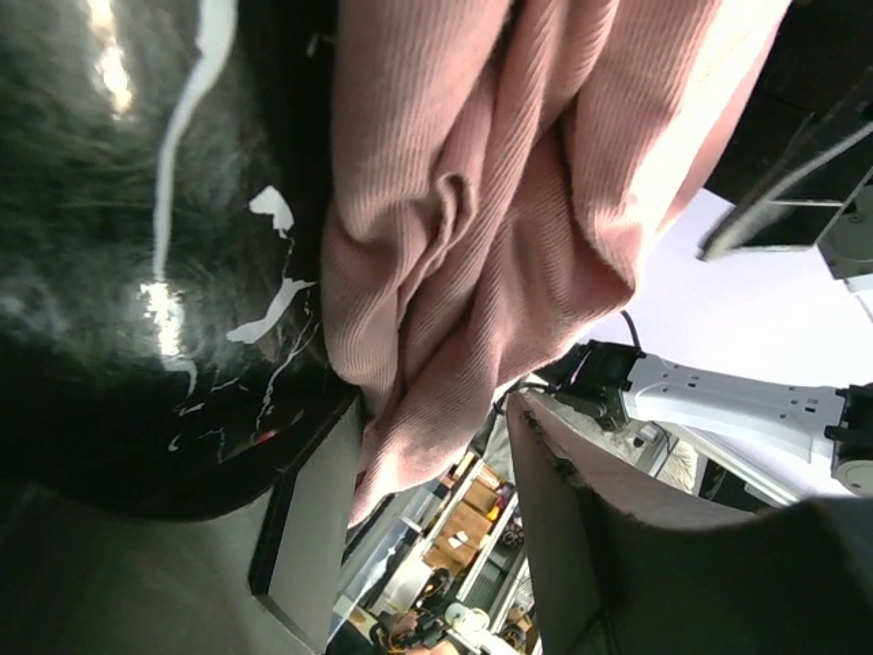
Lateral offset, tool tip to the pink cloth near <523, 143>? Right by 0.014 metres.
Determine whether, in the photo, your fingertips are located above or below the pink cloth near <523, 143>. Below.
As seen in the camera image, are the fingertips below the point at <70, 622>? No.
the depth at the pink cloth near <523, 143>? 0.077 metres.
